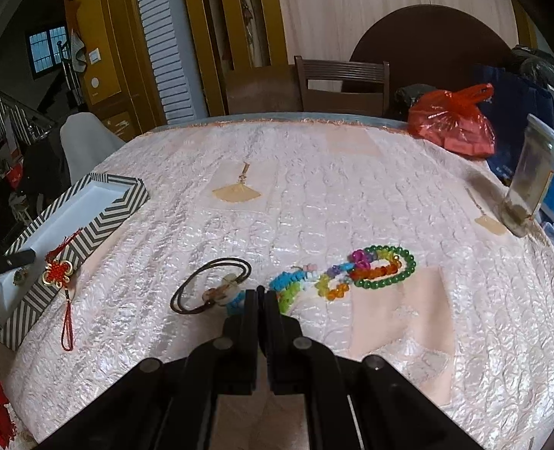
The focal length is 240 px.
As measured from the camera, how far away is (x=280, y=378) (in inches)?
2.57

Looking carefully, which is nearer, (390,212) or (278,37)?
(390,212)

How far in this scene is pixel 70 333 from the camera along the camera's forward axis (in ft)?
0.506

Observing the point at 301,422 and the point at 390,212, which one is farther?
the point at 390,212

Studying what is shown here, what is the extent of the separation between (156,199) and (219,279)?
198 millimetres

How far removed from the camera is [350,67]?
2.459 ft

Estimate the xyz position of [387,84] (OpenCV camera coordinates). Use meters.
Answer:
(0.460, -0.571, 0.754)

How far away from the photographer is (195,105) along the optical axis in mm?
1079

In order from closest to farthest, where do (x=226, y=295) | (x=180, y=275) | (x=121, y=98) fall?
(x=226, y=295), (x=180, y=275), (x=121, y=98)

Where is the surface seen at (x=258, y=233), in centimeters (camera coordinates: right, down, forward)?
(-2.0, 1.0, 25.2)

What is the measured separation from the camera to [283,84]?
885 mm

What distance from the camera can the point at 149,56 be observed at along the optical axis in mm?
852

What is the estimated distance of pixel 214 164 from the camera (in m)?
0.392

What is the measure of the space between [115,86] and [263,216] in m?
1.276

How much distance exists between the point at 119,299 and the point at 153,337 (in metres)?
0.067

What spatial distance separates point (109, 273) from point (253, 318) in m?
0.224

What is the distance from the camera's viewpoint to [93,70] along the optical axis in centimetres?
78.5

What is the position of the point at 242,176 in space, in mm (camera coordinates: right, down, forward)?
(-53, -74, 350)

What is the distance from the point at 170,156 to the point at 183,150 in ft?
0.100

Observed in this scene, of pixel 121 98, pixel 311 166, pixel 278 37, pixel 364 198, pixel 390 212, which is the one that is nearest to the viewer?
pixel 390 212

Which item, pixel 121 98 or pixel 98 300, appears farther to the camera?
pixel 121 98

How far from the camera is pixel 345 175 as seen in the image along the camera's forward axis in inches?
13.02

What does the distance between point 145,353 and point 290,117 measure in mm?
584
